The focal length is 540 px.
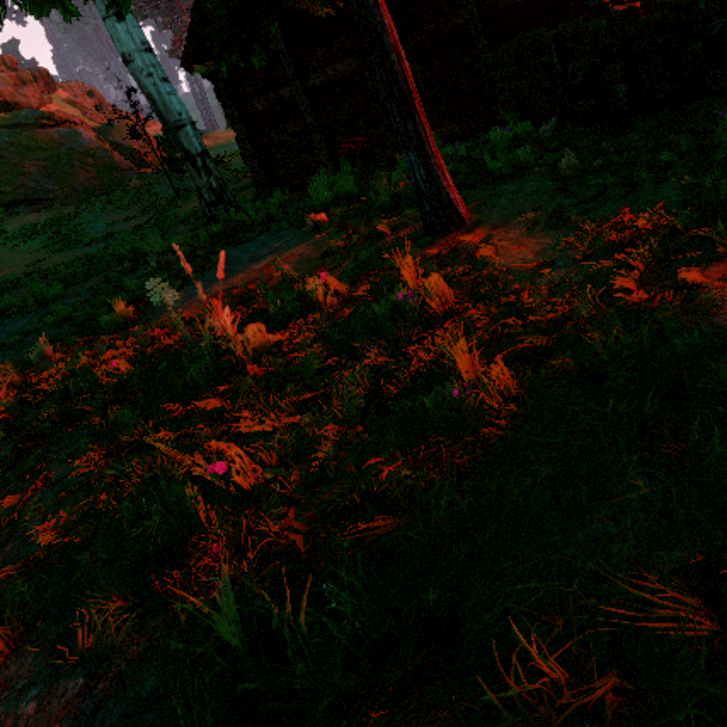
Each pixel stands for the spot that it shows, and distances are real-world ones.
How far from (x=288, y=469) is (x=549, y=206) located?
3.14 metres

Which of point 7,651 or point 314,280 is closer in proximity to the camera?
point 7,651

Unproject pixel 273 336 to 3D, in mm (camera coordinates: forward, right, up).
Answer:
(3952, -623, 215)

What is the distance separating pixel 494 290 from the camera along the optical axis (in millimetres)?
3233

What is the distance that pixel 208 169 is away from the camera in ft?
31.7

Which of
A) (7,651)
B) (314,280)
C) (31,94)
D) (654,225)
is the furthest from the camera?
(31,94)

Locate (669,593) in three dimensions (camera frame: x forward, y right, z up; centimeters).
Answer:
(133, 76, -56)

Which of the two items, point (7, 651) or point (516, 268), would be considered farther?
point (516, 268)

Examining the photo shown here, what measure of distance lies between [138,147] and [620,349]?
4050 cm

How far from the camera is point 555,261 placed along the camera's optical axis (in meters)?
3.46

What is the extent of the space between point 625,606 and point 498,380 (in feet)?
3.42

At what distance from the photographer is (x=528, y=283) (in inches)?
127

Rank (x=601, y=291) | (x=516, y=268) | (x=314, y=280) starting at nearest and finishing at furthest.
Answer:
(x=601, y=291), (x=516, y=268), (x=314, y=280)

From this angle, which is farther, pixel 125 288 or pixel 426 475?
pixel 125 288

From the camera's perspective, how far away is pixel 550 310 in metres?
2.89

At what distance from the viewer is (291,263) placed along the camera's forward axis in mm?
5857

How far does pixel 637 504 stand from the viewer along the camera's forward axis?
164 cm

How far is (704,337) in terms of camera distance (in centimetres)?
215

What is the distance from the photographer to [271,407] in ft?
10.4

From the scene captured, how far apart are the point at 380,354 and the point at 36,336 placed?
621 centimetres

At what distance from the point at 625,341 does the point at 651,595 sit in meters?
1.07

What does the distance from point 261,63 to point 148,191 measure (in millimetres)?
22477

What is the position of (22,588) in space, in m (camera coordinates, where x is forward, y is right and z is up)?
(2.67, -1.48, -0.97)
